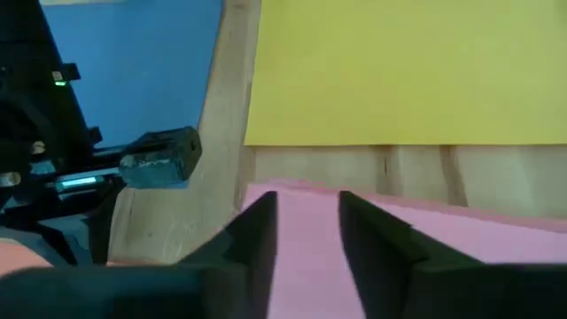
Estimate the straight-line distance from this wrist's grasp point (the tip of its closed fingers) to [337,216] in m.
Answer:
0.11

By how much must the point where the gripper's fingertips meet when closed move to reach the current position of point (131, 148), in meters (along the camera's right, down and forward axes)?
(-0.090, -0.025, 0.041)

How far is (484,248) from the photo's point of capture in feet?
0.63

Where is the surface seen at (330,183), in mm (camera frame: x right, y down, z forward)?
(37, 18, 222)

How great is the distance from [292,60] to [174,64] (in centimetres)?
11.9

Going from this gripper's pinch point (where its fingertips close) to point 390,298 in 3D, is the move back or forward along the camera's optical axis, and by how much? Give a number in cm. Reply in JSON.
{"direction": "back", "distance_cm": 4.1}

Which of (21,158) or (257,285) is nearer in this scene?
(257,285)

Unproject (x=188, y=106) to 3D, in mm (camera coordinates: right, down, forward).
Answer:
(-88, -50, 265)

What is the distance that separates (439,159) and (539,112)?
0.09 m

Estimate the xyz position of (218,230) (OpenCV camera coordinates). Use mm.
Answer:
(-49, 53, 218)

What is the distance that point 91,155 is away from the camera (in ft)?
0.55

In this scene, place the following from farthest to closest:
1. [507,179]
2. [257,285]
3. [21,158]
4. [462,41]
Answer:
[462,41], [507,179], [21,158], [257,285]

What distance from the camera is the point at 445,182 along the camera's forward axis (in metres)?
0.21

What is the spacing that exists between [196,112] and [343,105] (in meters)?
0.13

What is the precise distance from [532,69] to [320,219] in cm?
21.8

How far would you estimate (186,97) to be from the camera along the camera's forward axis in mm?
270

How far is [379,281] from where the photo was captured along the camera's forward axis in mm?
73

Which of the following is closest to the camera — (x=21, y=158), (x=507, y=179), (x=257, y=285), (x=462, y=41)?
(x=257, y=285)

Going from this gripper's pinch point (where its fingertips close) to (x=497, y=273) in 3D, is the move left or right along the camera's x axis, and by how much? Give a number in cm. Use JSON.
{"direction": "right", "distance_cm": 1.9}

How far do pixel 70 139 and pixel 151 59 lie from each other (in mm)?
163

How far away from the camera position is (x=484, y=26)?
26.0 cm

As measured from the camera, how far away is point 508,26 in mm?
257

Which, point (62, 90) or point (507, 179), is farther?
point (507, 179)

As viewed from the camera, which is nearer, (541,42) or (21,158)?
(21,158)

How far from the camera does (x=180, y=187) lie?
0.778 ft

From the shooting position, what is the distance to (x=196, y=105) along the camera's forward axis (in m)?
0.27

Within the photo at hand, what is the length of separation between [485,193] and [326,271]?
0.418 ft
